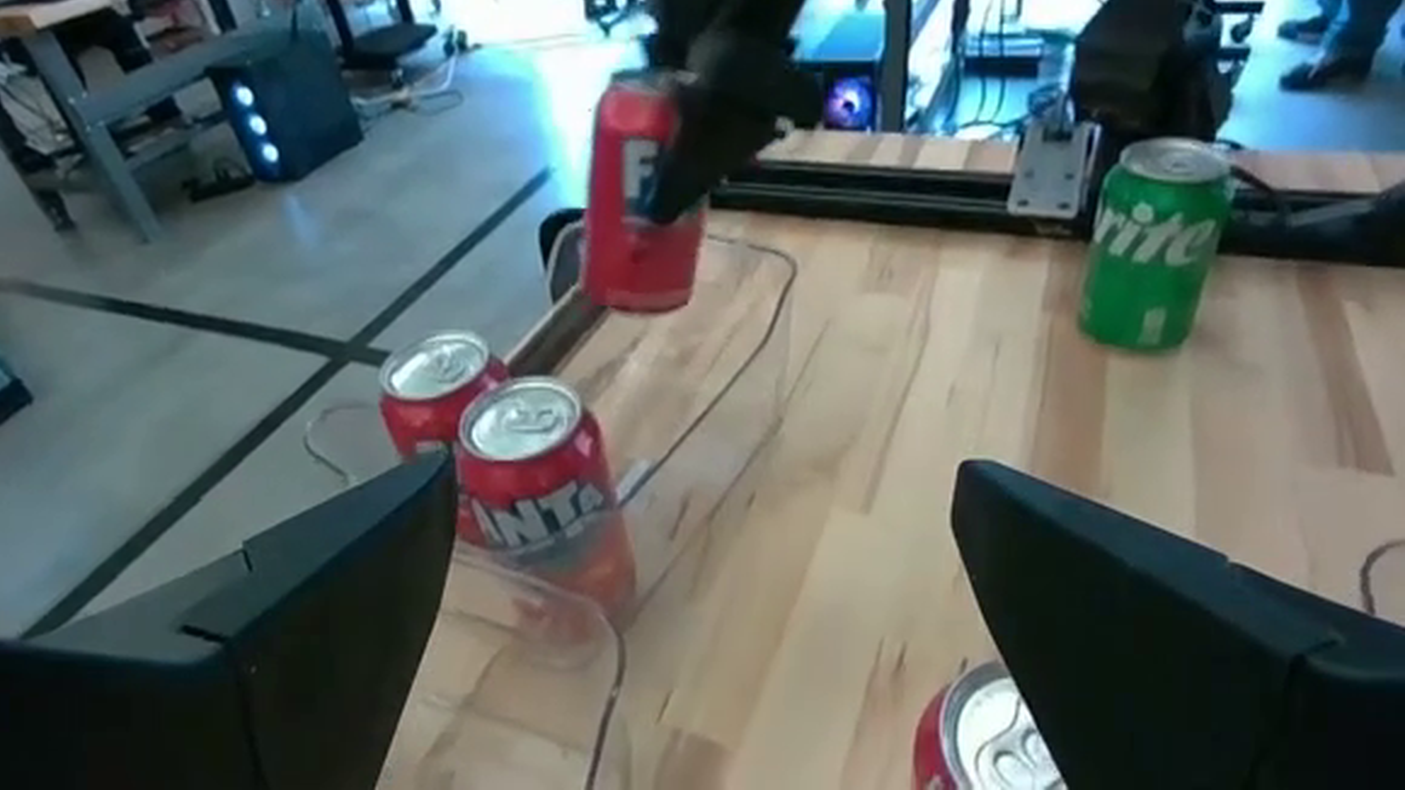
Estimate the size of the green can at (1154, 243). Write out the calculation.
True size ≈ 12.9 cm
Opposite edges: (1129, 347), (1181, 138)
Size in the image = sqrt((1181 - 1129)^2 + (347 - 138)^2) = 215 px
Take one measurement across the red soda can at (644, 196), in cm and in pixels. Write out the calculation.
True size ≈ 12.1 cm
Opposite edges: (640, 312), (649, 77)
Size in the image = sqrt((649 - 640)^2 + (312 - 77)^2) = 235 px
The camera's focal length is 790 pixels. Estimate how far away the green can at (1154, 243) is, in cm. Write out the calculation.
Depth = focal length * true size / size in the image = 790 * 12.9 / 215 = 47.4 cm
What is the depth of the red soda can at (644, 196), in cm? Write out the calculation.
Depth = focal length * true size / size in the image = 790 * 12.1 / 235 = 40.7 cm
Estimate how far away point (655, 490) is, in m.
0.473
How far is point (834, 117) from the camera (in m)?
2.106
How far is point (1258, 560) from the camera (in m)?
0.376
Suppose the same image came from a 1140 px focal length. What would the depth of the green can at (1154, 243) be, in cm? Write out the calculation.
Depth = focal length * true size / size in the image = 1140 * 12.9 / 215 = 68.4 cm
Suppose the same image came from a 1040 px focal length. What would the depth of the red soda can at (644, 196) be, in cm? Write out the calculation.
Depth = focal length * true size / size in the image = 1040 * 12.1 / 235 = 53.5 cm
